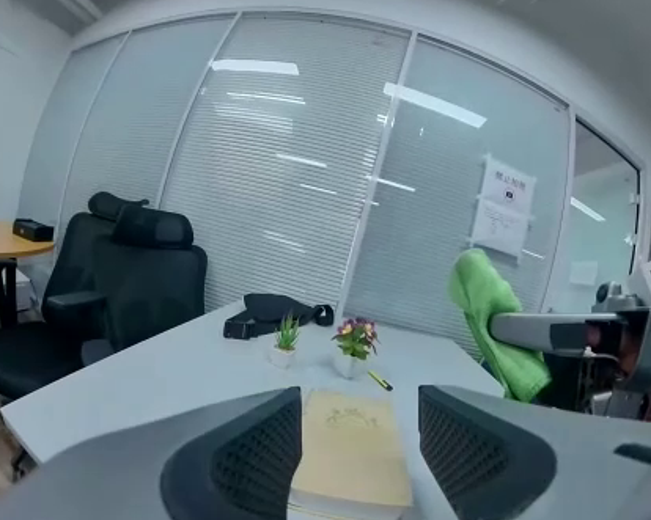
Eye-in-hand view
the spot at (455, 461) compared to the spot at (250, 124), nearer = spot at (455, 461)
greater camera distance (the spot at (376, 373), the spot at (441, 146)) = spot at (441, 146)
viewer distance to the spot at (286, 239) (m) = 1.11
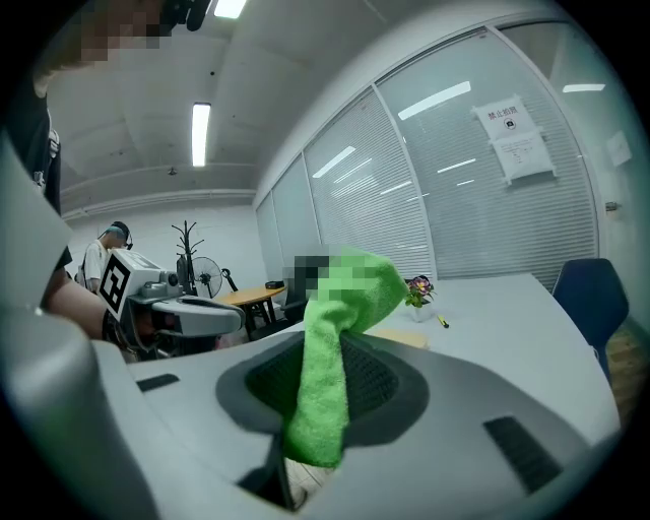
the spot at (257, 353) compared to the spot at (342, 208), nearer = spot at (257, 353)
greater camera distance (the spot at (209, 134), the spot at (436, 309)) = spot at (209, 134)
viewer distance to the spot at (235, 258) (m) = 3.09
